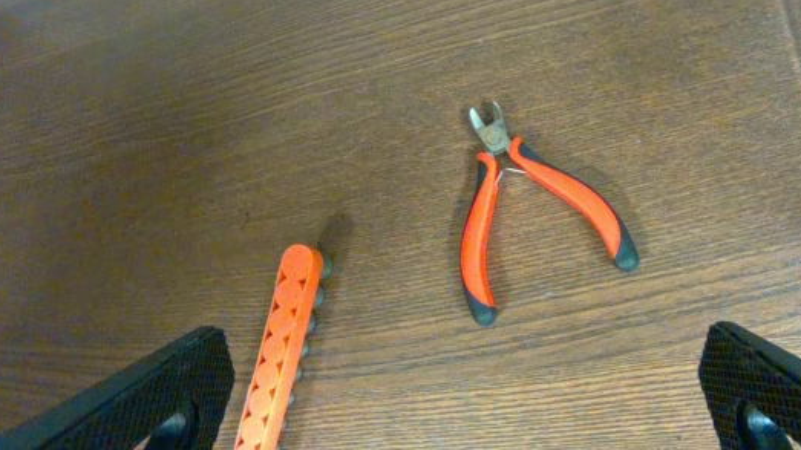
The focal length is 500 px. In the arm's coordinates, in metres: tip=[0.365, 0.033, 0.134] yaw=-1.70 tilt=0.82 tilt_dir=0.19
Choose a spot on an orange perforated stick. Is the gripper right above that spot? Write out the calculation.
Orange perforated stick: at (307, 265)
Where the gripper would land: (567, 343)
Error right in the picture ~ -0.126 m
Error up in the picture ~ 0.036 m
Picture right, in the arm's axes = (cos(yaw), sin(yaw)) = (cos(-1.70), sin(-1.70)) = (-0.129, -0.992)
Picture up, in the arm's axes = (-sin(yaw), cos(yaw)) = (0.992, -0.129)
Move = error right * picture right + error up * picture up = -0.126 * (-0.129, -0.992) + 0.036 * (0.992, -0.129) = (0.052, 0.120) m
Target = tip + move = (0.365, 0.033) + (0.052, 0.120) = (0.417, 0.153) m
Length of the move = sqrt(0.052**2 + 0.120**2) = 0.131 m
Lined up (within 0.02 m)? 0.131 >= 0.02, so no
